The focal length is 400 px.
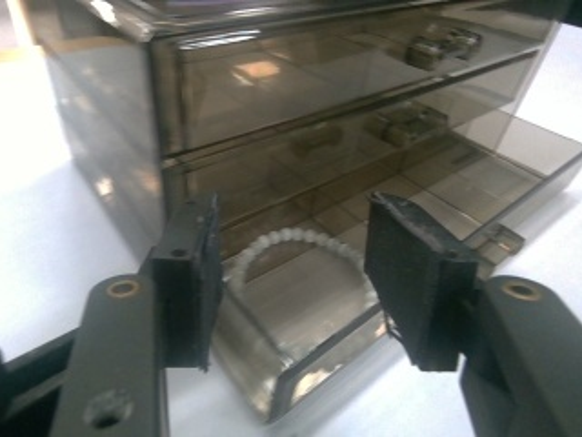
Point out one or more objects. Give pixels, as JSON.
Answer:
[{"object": "white bead bracelet", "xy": [297, 239]}]

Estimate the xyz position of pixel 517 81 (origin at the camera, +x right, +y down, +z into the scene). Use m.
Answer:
(0.127, -0.078, 0.234)

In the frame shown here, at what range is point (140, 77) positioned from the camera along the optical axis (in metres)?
0.093

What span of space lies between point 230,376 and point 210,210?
7.3 cm

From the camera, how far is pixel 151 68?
0.089 meters

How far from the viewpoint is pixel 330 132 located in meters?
0.147

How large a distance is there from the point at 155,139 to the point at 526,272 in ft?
0.595

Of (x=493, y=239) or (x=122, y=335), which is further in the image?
(x=493, y=239)

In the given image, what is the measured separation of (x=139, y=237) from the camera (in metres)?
0.152

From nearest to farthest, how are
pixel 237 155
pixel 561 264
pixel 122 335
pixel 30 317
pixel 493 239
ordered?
pixel 122 335 < pixel 237 155 < pixel 30 317 < pixel 493 239 < pixel 561 264

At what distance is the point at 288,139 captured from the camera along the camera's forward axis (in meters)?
0.134

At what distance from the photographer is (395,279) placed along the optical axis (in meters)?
0.093

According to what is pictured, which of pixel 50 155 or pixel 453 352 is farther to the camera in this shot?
pixel 50 155

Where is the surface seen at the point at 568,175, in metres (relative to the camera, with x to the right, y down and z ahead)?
(0.148, -0.023, 0.224)

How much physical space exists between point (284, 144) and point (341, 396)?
0.291 ft

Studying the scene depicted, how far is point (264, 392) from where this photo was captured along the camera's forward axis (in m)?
0.123

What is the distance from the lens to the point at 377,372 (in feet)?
0.482

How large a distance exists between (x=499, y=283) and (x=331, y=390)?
0.280 ft
